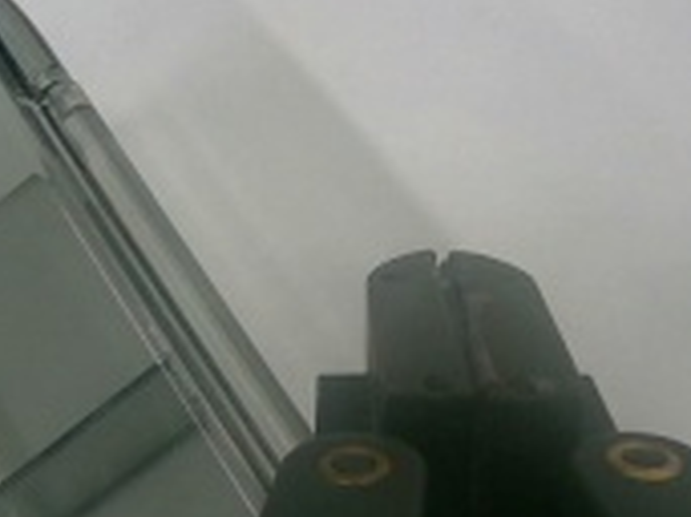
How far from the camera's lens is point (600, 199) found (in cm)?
14.2

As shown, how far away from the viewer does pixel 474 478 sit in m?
0.080

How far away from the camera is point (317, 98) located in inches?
6.33

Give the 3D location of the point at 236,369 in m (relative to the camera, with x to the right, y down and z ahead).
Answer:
(-0.017, 0.018, 0.141)

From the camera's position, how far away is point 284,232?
0.154 m

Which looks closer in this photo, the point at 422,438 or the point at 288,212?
the point at 422,438

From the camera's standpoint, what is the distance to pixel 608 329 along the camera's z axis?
0.135 metres

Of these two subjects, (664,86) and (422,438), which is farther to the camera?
(664,86)

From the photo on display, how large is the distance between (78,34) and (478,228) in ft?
0.296

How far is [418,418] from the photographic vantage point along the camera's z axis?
0.081 metres

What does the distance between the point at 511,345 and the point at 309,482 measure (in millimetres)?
28

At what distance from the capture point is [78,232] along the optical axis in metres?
0.162

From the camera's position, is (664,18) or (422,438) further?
(664,18)

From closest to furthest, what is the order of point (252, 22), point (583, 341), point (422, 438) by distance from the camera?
point (422, 438) < point (583, 341) < point (252, 22)

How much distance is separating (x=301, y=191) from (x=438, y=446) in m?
0.082

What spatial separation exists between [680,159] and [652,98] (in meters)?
0.012

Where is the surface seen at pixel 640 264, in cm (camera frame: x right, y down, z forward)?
(4.6, 0.1, 13.7)

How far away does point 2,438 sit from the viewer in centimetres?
14.9

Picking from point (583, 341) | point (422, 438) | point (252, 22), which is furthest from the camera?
point (252, 22)

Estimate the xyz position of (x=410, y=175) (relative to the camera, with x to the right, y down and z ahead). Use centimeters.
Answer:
(1.1, -1.4, 15.1)

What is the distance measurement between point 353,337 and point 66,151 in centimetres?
6.7

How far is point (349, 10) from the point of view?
0.165m
